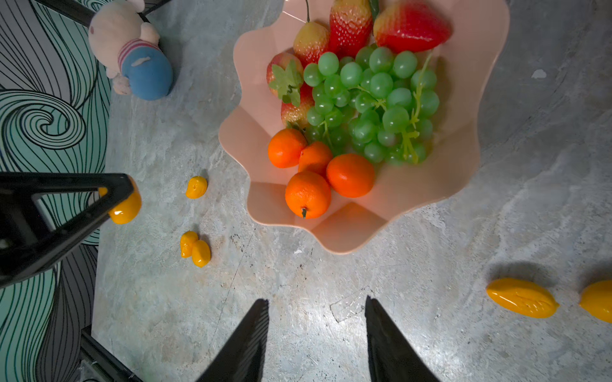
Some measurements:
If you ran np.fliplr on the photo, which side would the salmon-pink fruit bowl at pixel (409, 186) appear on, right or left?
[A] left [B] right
[A]

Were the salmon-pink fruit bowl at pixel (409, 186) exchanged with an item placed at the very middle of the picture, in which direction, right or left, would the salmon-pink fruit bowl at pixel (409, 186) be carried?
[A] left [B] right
[A]

